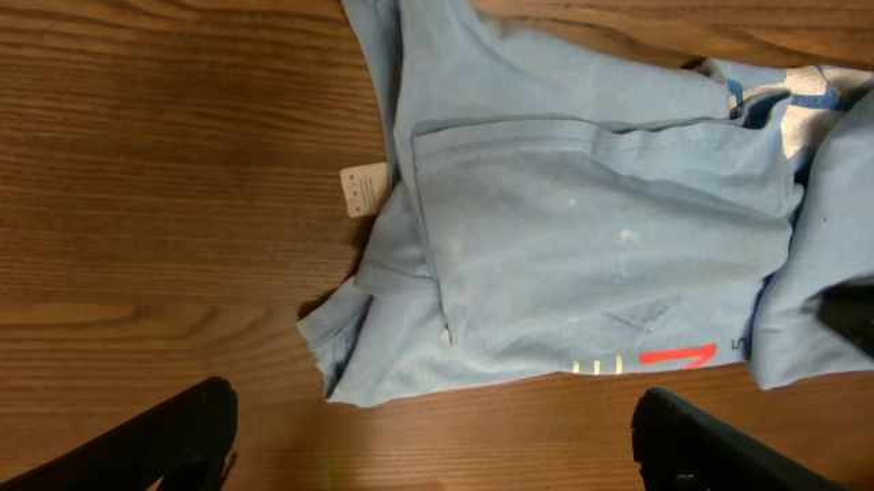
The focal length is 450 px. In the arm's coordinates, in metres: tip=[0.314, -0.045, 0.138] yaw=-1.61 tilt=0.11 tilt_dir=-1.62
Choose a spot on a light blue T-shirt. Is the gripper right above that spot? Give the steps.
Light blue T-shirt: pixel (578, 247)
Where the gripper would land: (406, 199)
Error right in the image ≈ 0.088 m
Error up in the image ≈ -0.030 m
Image right, in the arm's axes = (cos(yaw), sin(yaw)) = (cos(-1.61), sin(-1.61)) = (-0.039, -0.999)
Image up, in the arm's axes = (-sin(yaw), cos(yaw)) = (0.999, -0.039)
Move = error right × image right + error up × image up = 0.088 × (-0.039, -0.999) + (-0.030) × (0.999, -0.039) = (-0.033, -0.087) m
Target = tip + move = (0.314, -0.045) + (-0.033, -0.087) = (0.281, -0.132) m
Length of the move = √((-0.033)² + (-0.087)²) = 0.093 m
Lined up (within 0.02 m)? 0.093 ≥ 0.02, so no
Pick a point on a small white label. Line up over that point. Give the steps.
Small white label: pixel (365, 177)
Where the gripper would land: (406, 199)
Error right in the image ≈ -0.020 m
Error up in the image ≈ 0.005 m
Image right, in the arm's axes = (cos(yaw), sin(yaw)) = (cos(-1.61), sin(-1.61)) = (-0.039, -0.999)
Image up, in the arm's axes = (-sin(yaw), cos(yaw)) = (0.999, -0.039)
Move = error right × image right + error up × image up = -0.020 × (-0.039, -0.999) + 0.005 × (0.999, -0.039) = (0.006, 0.020) m
Target = tip + move = (0.314, -0.045) + (0.006, 0.020) = (0.320, -0.025) m
Length of the move = √(0.006² + 0.020²) = 0.021 m
Already lined up (within 0.02 m)? 0.021 ≥ 0.02, so no
